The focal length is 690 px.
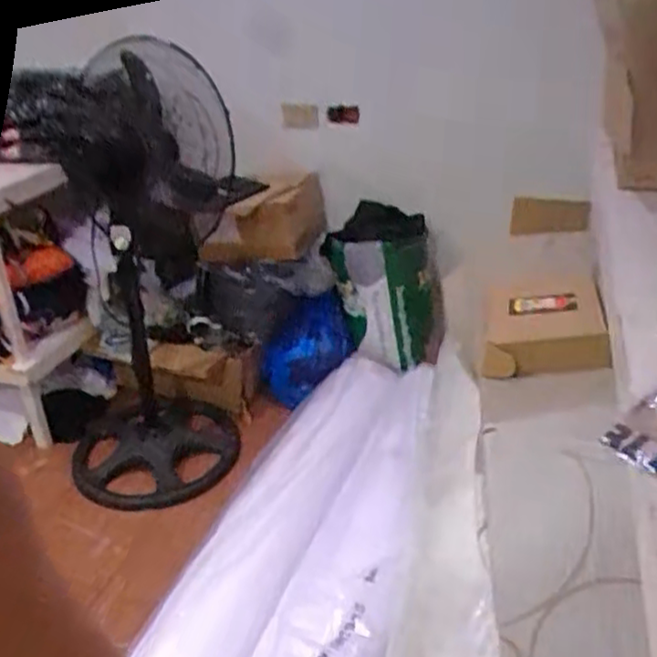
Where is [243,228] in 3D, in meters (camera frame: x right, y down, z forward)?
(-0.253, -0.297, 2.052)

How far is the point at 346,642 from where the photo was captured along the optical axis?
1.245 meters

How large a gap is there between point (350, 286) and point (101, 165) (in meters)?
0.755

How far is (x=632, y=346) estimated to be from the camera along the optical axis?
39.98 inches

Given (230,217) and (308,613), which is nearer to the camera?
(308,613)

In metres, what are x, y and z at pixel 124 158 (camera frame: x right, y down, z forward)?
(-0.521, -0.434, 1.763)

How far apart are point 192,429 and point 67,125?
0.903 m

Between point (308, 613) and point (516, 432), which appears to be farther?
point (308, 613)

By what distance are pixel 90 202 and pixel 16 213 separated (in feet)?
0.636

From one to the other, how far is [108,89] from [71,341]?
0.747 metres

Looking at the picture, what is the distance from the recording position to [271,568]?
5.457 ft

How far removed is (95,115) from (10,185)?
0.882 feet

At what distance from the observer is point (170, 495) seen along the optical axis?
75.16 inches

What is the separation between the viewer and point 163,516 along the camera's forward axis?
1.831m

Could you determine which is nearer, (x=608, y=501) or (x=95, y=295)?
(x=608, y=501)

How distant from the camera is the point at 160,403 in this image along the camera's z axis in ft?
6.705

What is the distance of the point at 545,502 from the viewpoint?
108.2cm

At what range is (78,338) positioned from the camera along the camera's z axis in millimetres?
2034

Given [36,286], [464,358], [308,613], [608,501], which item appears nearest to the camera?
[608,501]

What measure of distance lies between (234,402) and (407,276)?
0.675 m

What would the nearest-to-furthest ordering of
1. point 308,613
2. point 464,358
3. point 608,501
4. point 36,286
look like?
point 608,501
point 308,613
point 464,358
point 36,286

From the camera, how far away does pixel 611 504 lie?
1003 mm

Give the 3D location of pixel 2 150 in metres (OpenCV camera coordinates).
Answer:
(-0.802, -0.439, 1.699)
